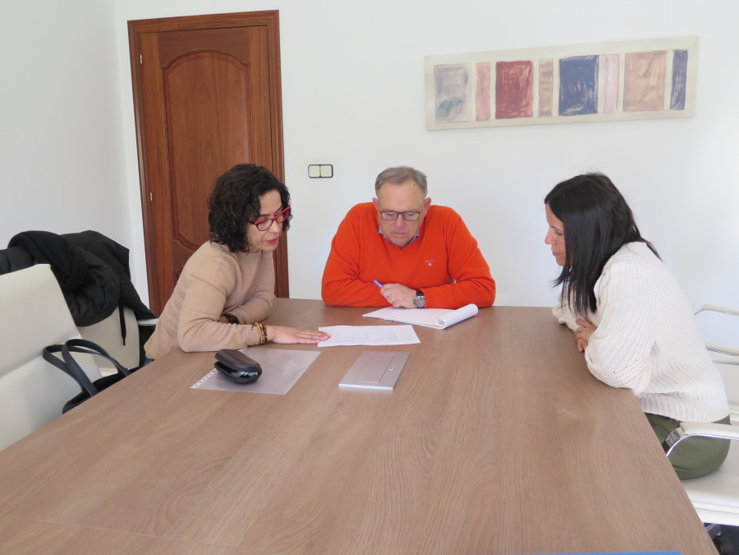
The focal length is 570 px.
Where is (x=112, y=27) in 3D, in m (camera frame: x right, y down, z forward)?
(-1.70, -1.65, 3.75)

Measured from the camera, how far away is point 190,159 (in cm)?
383

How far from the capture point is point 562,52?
326 centimetres

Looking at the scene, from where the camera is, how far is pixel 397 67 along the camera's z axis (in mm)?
3477

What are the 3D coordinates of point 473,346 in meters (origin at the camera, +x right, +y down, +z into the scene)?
(0.29, 0.19, 1.58)

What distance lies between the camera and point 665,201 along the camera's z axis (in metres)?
3.31

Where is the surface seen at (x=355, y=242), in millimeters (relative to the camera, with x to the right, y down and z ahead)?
(-56, -144, 2365)

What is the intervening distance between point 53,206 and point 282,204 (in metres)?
1.99

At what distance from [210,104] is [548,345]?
2.98 m

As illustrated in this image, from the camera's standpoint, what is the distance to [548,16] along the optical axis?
10.7ft

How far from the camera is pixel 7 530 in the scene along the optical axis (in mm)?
770

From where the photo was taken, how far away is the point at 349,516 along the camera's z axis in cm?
79

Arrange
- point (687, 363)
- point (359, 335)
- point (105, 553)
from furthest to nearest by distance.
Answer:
1. point (359, 335)
2. point (687, 363)
3. point (105, 553)

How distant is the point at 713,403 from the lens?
138 centimetres

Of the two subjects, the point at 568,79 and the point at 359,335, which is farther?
the point at 568,79

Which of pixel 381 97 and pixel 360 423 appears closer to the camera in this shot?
pixel 360 423

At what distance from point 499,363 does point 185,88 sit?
318 cm

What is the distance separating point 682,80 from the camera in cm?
316

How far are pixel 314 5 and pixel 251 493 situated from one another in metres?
3.33

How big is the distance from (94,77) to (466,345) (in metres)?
3.19

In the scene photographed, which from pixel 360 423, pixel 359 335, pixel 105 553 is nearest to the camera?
pixel 105 553

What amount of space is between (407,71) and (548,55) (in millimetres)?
820

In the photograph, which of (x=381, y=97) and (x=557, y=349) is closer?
(x=557, y=349)
